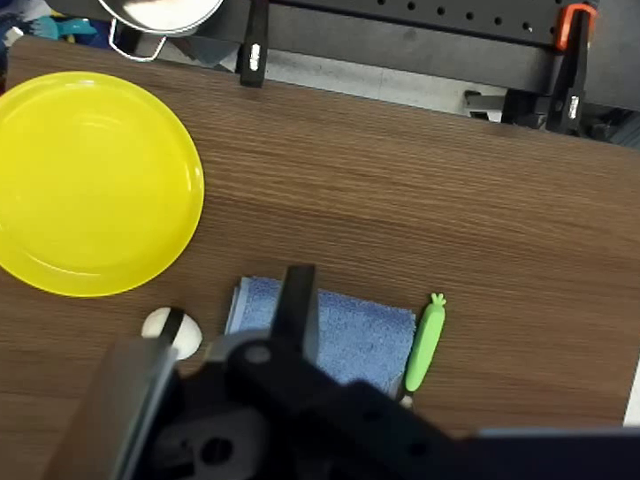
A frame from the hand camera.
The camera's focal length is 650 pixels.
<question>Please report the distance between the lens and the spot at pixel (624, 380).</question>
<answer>About 0.65 meters</answer>
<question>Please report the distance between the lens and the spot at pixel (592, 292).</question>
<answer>About 0.63 meters</answer>
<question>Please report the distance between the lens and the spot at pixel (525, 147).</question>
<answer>About 0.60 meters</answer>
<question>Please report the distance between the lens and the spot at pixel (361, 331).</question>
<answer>About 0.59 meters</answer>
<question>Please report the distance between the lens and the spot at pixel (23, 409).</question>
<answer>About 0.61 meters</answer>
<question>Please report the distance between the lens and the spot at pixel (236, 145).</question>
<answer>About 0.57 meters</answer>
